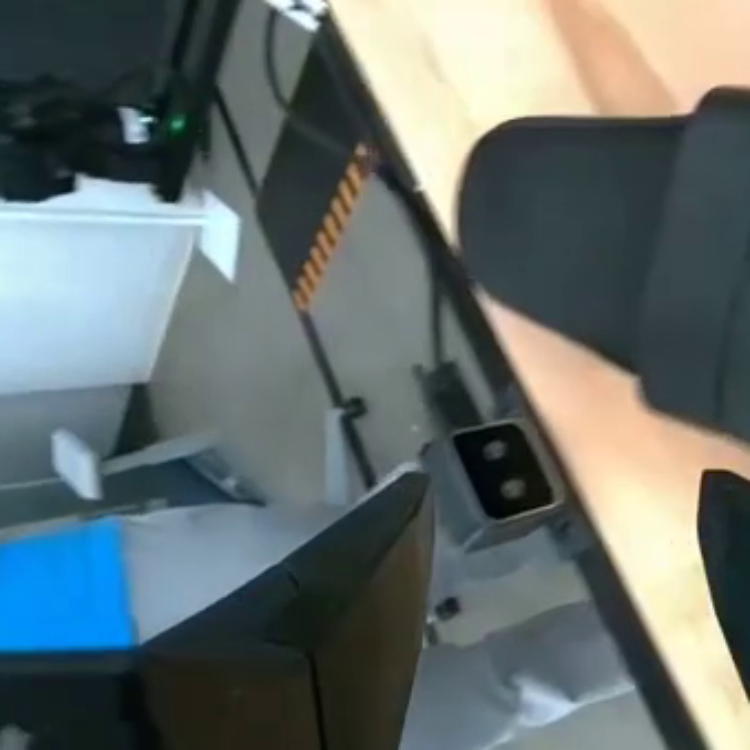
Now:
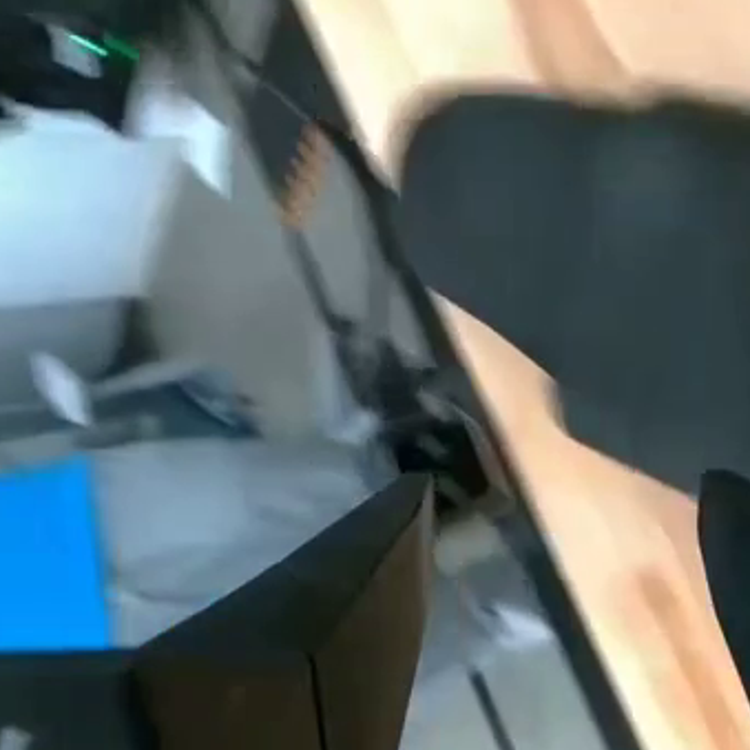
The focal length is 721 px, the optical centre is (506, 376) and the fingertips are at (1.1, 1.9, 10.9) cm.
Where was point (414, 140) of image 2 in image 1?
[470, 162]
